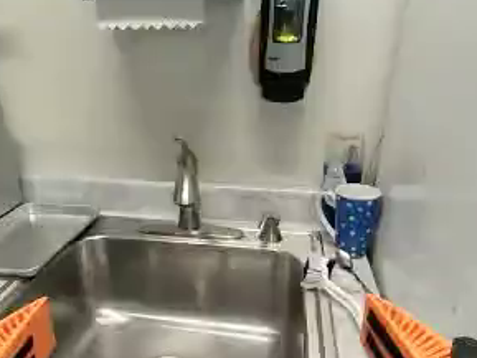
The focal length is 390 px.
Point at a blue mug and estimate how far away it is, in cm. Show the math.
Pixel: (358, 202)
Edge pixels: (357, 185), (357, 256)
Span in pixels = 256 - 185 = 71 px
Real span ≈ 14.9 cm
Depth = focal length * real span / span in pixels = 390 * 14.9 / 71 = 81.8 cm
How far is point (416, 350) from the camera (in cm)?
13.7
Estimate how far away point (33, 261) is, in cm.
85.6
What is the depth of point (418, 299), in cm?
54.8
